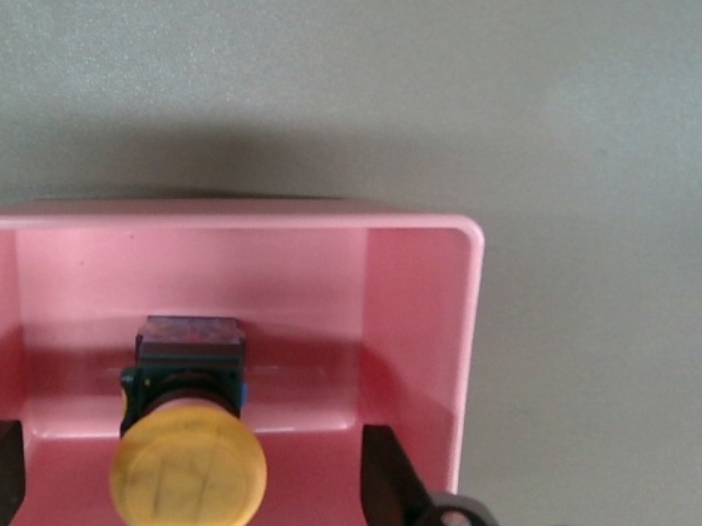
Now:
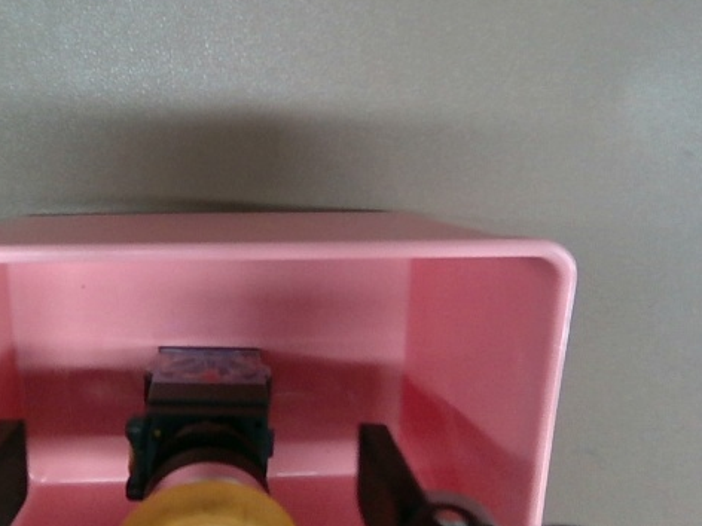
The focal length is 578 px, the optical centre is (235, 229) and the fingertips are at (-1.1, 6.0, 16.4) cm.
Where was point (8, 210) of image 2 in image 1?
[17, 195]
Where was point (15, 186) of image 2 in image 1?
[24, 174]
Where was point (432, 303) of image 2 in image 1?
[381, 275]
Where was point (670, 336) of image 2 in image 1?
[591, 310]
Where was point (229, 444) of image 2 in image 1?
[207, 387]
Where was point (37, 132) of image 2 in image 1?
[44, 128]
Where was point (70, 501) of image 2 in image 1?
[71, 452]
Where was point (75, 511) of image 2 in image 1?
[75, 461]
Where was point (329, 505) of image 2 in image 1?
[296, 453]
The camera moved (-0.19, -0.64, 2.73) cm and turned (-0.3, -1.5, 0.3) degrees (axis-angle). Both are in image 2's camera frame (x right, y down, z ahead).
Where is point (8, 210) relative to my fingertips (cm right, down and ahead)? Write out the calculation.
Same point in image 1: (17, 195)
Lens distortion: small
Without the rotation = (17, 195) rotated by (0.3, 1.5, -0.3) degrees = (34, 193)
Disparity in x = 34 - 8 = 26 px
Pixels from centre = 34 - 235 = -201 px
Depth = (focal length × move right - pixels from centre × move ahead) / disparity = (578 × (-0.19) - (-201) × 2.73) / 26 = (-109.82 - (-548.73)) / 26 = 438.91 / 26 = 16.9 cm
Right of the camera = (x - centre x) × depth / focal length = (8 - 235) × 16.9 / 578 = -6.6 cm
Down from the camera = (y - centre y) × depth / focal length = (210 - 229) × 16.9 / 578 = -0.6 cm
From the fingertips = (right, down, depth) - fingertips = (-6.6, -0.6, 16.9) - (-1.1, 6.0, 16.4) = (-5.5, -6.6, 0.5) cm
Is that point where the fingertips would close? no
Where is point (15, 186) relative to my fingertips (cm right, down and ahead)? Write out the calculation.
Same point in image 1: (24, 174)
Lens distortion: small
Without the rotation = (24, 174) rotated by (0.3, 1.5, -0.3) degrees = (41, 173)
Disparity in x = 41 - 15 = 26 px
Pixels from centre = 41 - 235 = -194 px
Depth = (focal length × move right - pixels from centre × move ahead) / disparity = (578 × (-0.19) - (-194) × 2.73) / 26 = (-109.82 - (-529.62)) / 26 = 419.8 / 26 = 16.1 cm
Right of the camera = (x - centre x) × depth / focal length = (15 - 235) × 16.1 / 578 = -6.1 cm
Down from the camera = (y - centre y) × depth / focal length = (186 - 229) × 16.1 / 578 = -1.2 cm
From the fingertips = (right, down, depth) - fingertips = (-6.1, -1.2, 16.1) - (-1.1, 6.0, 16.4) = (-5.0, -7.2, -0.3) cm
Is that point where the fingertips would close? no
